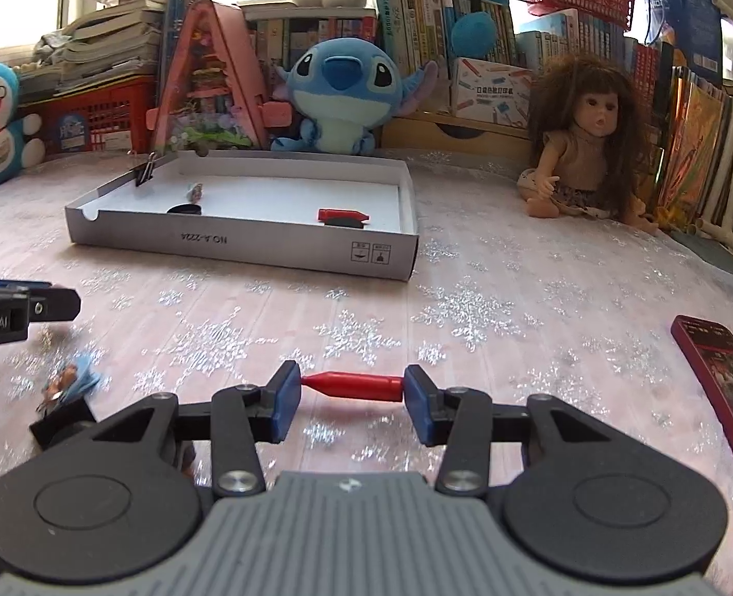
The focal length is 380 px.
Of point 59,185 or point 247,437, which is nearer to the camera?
point 247,437

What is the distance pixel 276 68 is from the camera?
48.2 cm

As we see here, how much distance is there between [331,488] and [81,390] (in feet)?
0.538

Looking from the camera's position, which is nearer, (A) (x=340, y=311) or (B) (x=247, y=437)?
(B) (x=247, y=437)

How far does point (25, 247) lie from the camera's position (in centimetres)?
25.8

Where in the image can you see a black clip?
(146,169)

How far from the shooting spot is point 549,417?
7.8cm

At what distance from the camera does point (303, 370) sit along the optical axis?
7.56 inches

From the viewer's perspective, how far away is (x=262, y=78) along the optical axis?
1.607 feet

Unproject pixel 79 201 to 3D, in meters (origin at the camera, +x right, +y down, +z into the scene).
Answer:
(-0.263, -0.086, 0.272)

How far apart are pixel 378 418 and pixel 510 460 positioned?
0.063 m

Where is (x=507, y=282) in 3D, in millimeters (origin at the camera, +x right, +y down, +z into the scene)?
(111, -12, 288)

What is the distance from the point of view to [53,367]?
159 millimetres

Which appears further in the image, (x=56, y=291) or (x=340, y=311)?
(x=340, y=311)

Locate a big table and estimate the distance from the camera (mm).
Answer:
[537, 280], 295 mm

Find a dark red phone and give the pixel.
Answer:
(722, 394)

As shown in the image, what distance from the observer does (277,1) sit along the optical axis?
0.495m

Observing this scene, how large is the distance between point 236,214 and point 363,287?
164 mm

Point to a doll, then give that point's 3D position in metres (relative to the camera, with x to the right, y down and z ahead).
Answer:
(581, 146), at (0.295, -0.201, 0.434)

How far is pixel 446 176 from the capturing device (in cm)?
51.6

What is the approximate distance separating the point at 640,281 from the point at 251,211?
395mm
